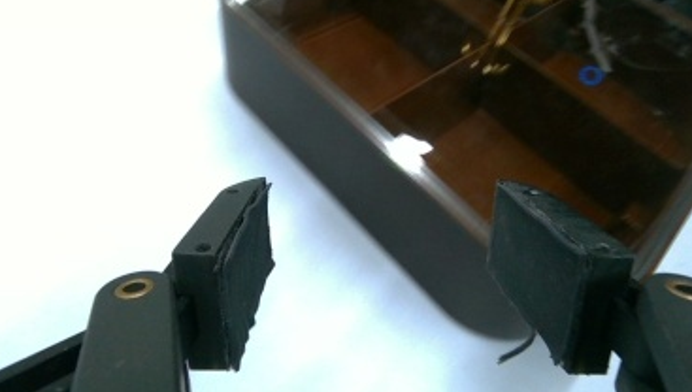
range to point [251, 259]:
87 mm
which nearer point [404, 245] or point [502, 46]:
Point [404, 245]
Euclidean distance point [21, 336] to point [404, 245]:
166 mm
